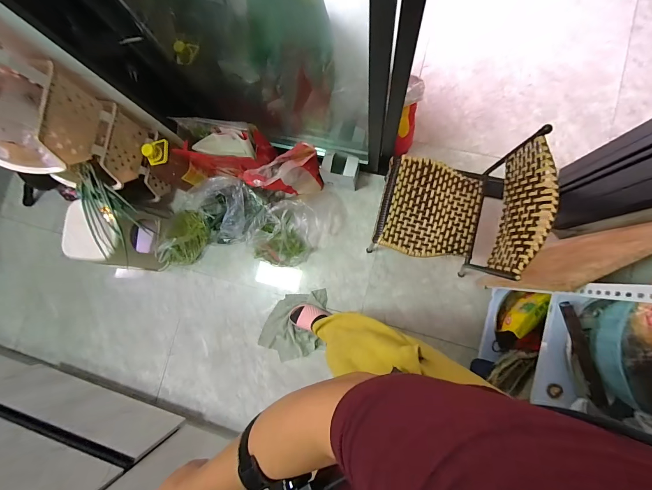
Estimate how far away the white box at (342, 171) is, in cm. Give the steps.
Endpoints: (320, 165), (358, 173)
Actual size ≈ 16.4 cm
Size in the image = √((358 − 320)² + (173 − 165)²) = 39 px
Focal length ≈ 300 px
Distance = focal length × actual size ÷ size in the image = 300 × 16.4 ÷ 39 = 126.2 cm
